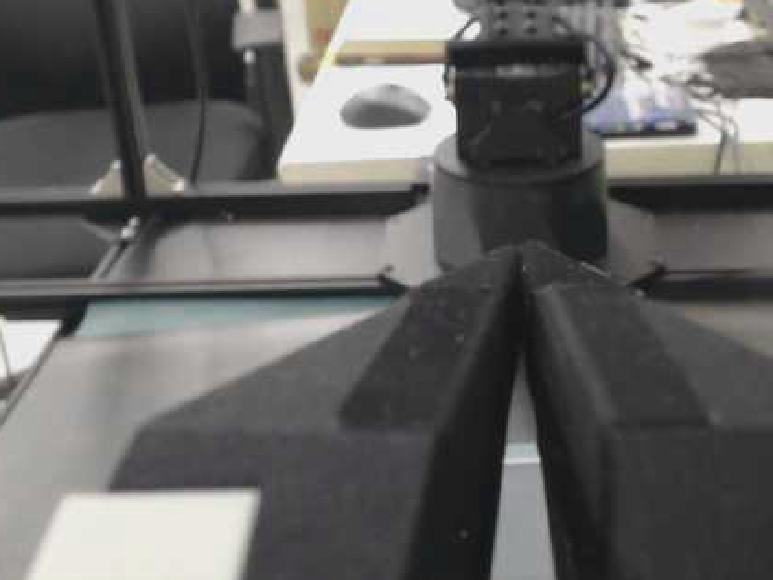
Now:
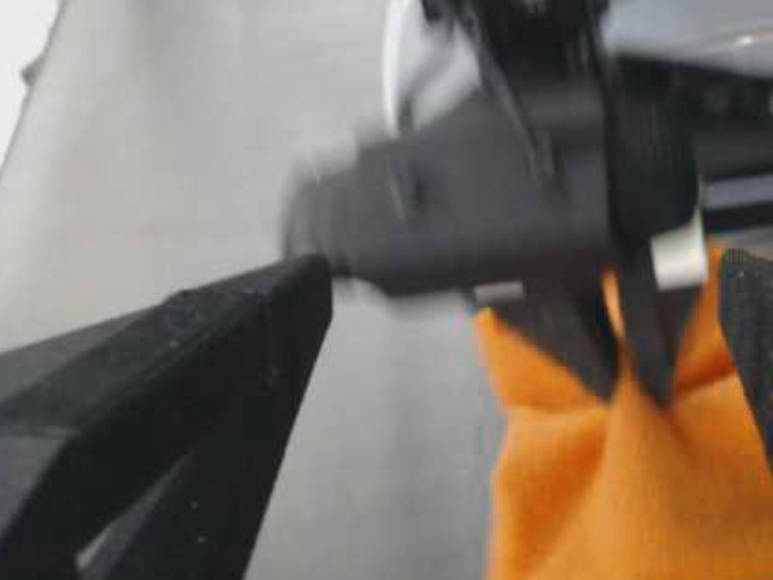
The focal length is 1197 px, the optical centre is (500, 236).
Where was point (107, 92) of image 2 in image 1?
[43, 491]
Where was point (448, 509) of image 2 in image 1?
out of view
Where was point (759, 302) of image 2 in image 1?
on the gripper
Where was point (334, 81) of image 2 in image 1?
hidden
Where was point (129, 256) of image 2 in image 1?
out of view
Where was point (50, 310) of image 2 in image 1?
out of view
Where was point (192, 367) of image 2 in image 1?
on the gripper
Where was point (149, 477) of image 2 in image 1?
on the gripper
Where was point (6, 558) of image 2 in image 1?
on the gripper
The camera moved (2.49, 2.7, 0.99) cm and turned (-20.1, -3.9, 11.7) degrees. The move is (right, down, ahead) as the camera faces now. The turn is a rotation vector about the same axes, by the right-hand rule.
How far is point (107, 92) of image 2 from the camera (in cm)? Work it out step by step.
Match in image 1: (43, 491)
Lens distortion: small
With the camera's turn undone = (43, 491) rotated by (20.1, 3.9, -11.7) degrees = (160, 144)
Parallax in x = 160 - 107 = 53 px
Pixels from centre = 160 - 500 = -340 px
Depth = (focal length * move right - pixels from centre * move ahead) / parallax = (1197 * 2.49 - (-340) * 0.99) / 53 = (2980.53 - (-336.6)) / 53 = 3317.13 / 53 = 62.6 cm
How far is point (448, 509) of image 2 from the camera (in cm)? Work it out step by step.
Match in image 1: out of view, so can't triangulate
Depth by eye: about 42.0 cm
